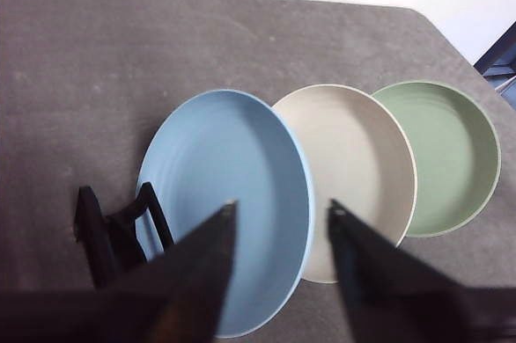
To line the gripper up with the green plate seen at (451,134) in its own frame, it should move 210 mm right and 106 mm down.
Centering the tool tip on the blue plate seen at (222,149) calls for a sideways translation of 55 mm left.
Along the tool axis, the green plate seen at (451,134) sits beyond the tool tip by 355 mm.
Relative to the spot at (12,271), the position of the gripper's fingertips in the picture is higher.
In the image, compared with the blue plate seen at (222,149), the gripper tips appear lower.
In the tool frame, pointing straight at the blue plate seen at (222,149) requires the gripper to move down.
